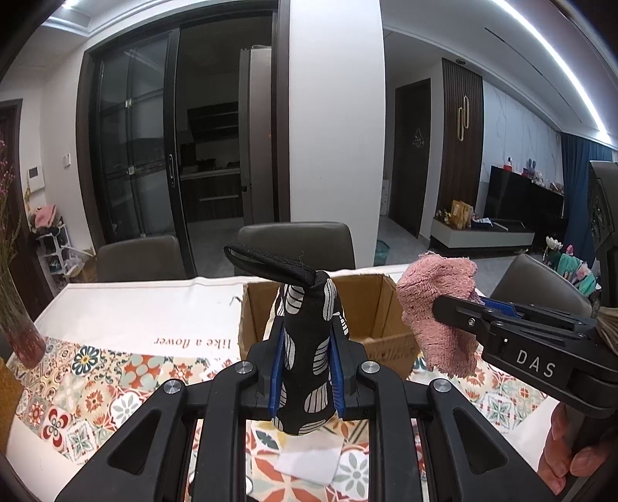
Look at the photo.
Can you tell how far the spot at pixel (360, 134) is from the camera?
125.0 cm
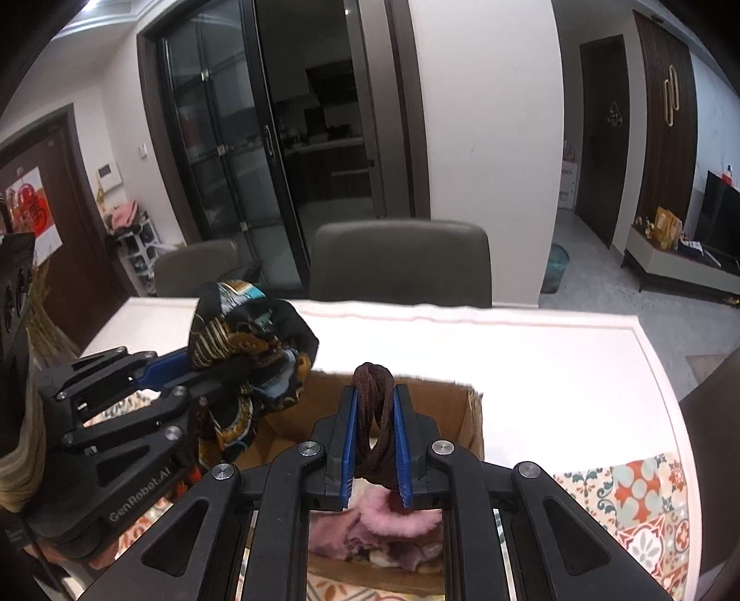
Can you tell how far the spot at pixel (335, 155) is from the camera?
282.1 cm
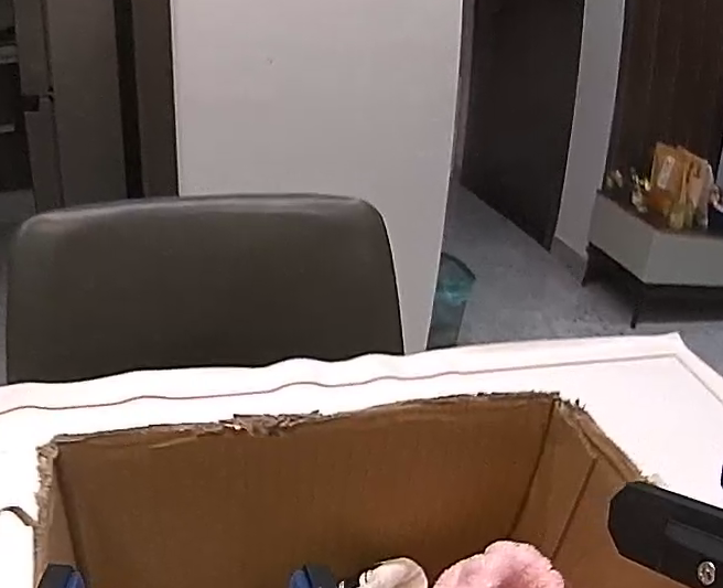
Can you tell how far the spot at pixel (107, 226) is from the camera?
58.6 cm
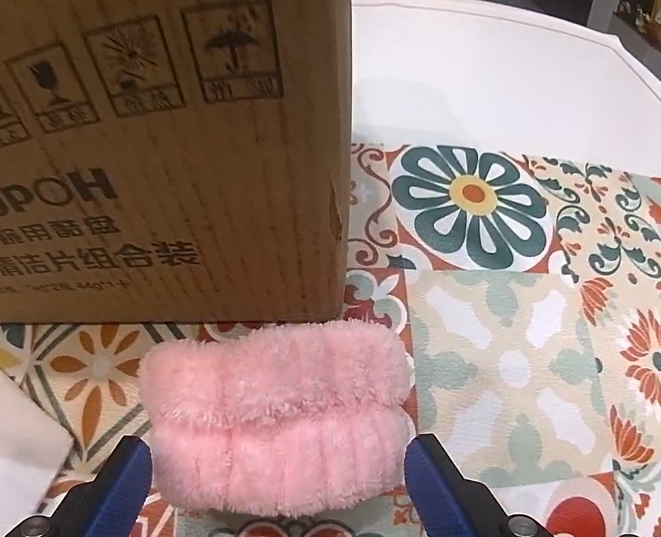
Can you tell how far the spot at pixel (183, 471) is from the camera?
10.3 cm
